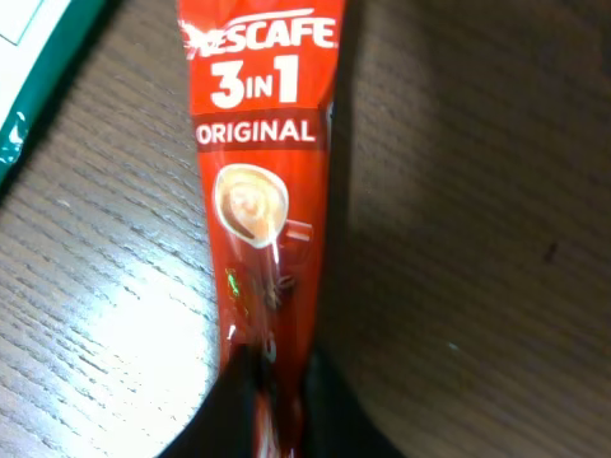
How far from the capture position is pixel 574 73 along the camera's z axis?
97 millimetres

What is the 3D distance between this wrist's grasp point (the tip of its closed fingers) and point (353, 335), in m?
0.022

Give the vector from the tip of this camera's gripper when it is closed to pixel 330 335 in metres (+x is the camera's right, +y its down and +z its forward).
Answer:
(0.014, -0.008, 0.007)

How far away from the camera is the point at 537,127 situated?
0.322 feet

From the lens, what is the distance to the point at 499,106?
9.8 centimetres

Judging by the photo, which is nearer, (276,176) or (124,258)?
(276,176)

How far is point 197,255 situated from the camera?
0.327ft

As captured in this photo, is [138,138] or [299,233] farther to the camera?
[138,138]

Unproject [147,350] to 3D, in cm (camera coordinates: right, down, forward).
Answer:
(-4.0, 3.1, 10.2)

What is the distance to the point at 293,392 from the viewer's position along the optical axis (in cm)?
7.9

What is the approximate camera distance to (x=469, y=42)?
0.097m

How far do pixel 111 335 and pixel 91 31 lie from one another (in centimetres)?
7.5

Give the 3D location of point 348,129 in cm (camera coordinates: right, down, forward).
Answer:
(1.0, -2.3, 9.8)

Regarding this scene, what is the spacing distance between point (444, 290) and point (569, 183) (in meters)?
0.037

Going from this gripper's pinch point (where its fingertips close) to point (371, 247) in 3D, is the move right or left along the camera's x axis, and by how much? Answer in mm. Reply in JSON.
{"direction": "right", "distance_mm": 23}

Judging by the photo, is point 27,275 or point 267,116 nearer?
point 267,116

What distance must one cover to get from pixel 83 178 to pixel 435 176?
0.085 metres

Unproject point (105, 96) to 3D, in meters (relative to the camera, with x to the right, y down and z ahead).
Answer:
(-0.049, -0.032, 0.096)

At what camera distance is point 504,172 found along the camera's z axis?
9.9 centimetres

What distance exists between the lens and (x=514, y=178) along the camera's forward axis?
9.9cm

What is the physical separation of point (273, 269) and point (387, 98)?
0.050m

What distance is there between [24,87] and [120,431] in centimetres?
8.7

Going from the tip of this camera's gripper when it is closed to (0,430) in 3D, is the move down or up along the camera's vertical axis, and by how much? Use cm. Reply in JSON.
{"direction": "down", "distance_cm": 1.9}

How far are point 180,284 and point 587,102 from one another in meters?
0.104

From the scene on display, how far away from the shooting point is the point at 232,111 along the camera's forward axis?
2.94 inches
